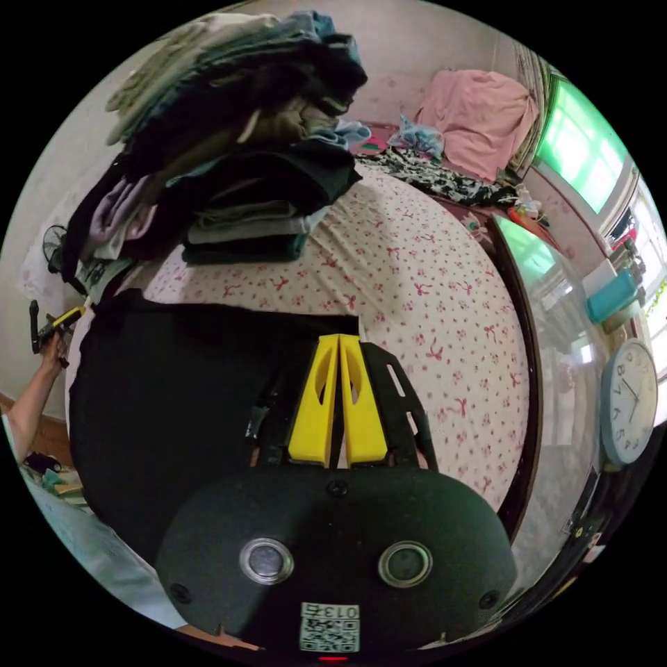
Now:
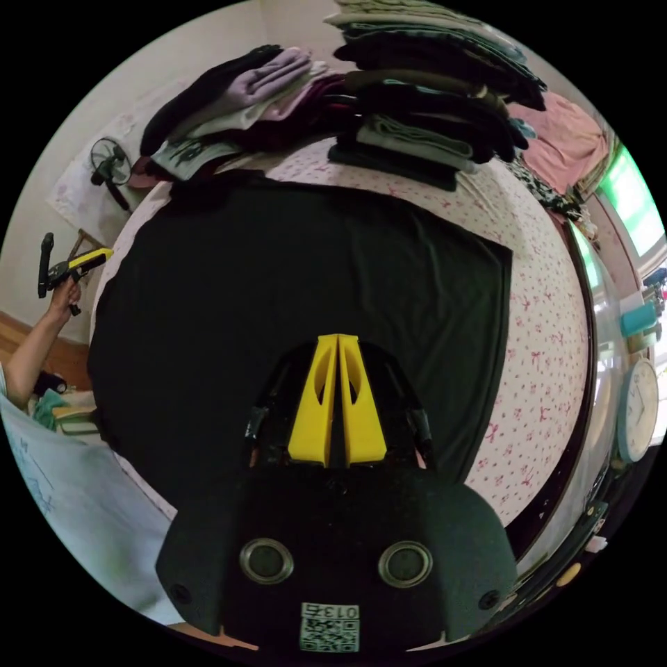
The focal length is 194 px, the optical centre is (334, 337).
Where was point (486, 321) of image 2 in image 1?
hidden
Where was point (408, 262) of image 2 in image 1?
[223, 382]
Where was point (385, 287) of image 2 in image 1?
[205, 413]
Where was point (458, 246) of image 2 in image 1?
[279, 345]
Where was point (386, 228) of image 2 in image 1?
[210, 345]
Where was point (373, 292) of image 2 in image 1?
[197, 418]
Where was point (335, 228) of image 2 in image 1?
[175, 355]
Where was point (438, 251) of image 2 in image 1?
[253, 360]
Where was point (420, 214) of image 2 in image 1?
[238, 319]
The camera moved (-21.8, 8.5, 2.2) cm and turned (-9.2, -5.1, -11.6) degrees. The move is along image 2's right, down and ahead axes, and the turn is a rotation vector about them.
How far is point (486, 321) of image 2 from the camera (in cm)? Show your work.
Same point in image 1: hidden, so can't triangulate
Depth by eye ≈ 19.7 cm
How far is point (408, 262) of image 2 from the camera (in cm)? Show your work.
Same point in image 1: (223, 382)
Lens distortion: too large to triangulate
Depth by eye ≈ 21.8 cm
